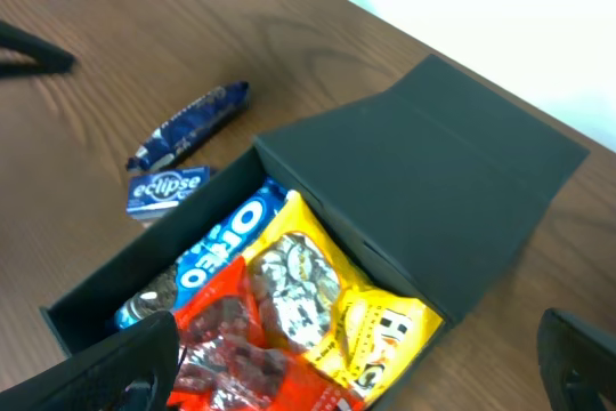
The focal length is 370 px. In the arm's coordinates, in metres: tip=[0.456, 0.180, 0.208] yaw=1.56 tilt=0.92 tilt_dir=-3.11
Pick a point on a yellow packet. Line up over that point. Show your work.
Yellow packet: pixel (359, 330)
Spot straight below the gripper: (363, 376)
Offset right in the picture ≈ -0.003 m
Offset up in the picture ≈ 0.028 m
Picture right, in the arm's axes = (cos(yaw), sin(yaw)) = (cos(1.56), sin(1.56)) = (0.011, 1.000)
Picture up, in the arm's axes = (-sin(yaw), cos(yaw)) = (-1.000, 0.011)
Move = offset right * picture right + offset up * picture up = -0.003 * (0.011, 1.000) + 0.028 * (-1.000, 0.011) = (-0.028, -0.003) m
New position = tip + move = (0.456, 0.180) + (-0.028, -0.003) = (0.428, 0.177) m
Length of the move = sqrt((-0.028)^2 + (-0.003)^2) = 0.028 m
Already lined up (within 0.02 m)? 0.028 >= 0.02, so no
